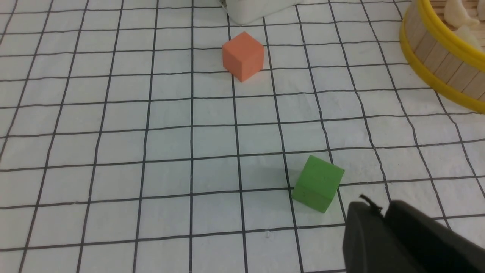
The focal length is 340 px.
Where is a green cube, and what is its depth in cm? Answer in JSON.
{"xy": [320, 176], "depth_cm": 31.0}
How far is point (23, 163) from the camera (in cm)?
34.6
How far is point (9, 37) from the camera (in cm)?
43.6
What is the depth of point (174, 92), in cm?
39.9
